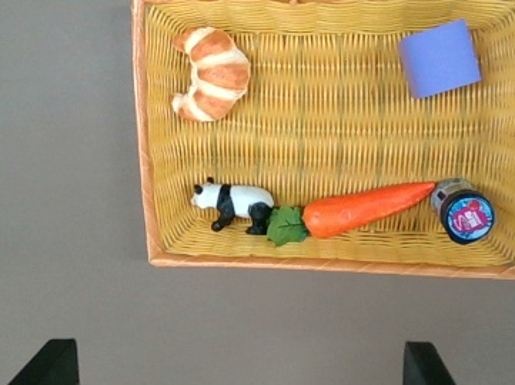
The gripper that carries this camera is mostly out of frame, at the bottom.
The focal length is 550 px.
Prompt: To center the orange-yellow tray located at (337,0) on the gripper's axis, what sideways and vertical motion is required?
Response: right: 0.070m and up: 0.189m

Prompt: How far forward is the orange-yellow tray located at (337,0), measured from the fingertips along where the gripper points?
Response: 0.391m

